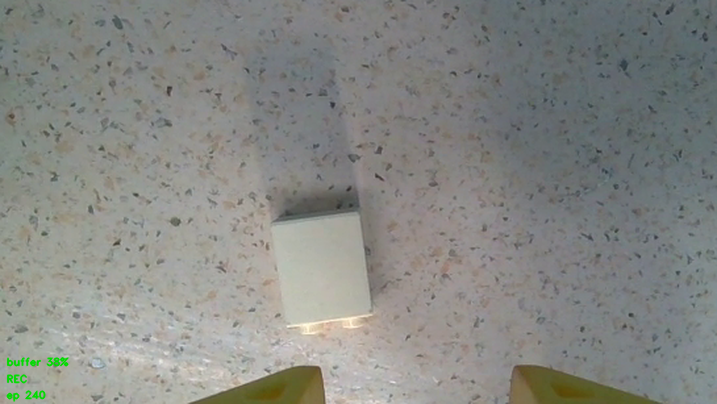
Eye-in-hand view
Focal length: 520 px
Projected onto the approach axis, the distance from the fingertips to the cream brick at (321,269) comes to 84 mm.
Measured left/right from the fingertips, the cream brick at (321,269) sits 33 mm left.
